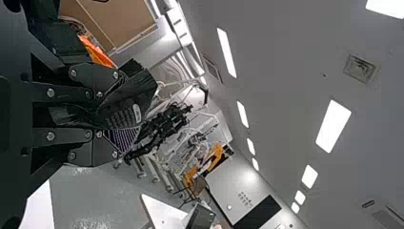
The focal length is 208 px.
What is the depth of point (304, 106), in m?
3.225
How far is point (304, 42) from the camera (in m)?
2.431
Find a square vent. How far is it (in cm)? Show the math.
Position in the image: (361, 70)
Opposite edges: (354, 77), (363, 59)
Span in the image = √((363 − 354)² + (77 − 59)²) = 20 px
Physical span ≈ 20.6 cm
Depth = focal length × physical span / span in the image = 208 × 20.6 / 20 = 214.2 cm
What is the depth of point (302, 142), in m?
4.013
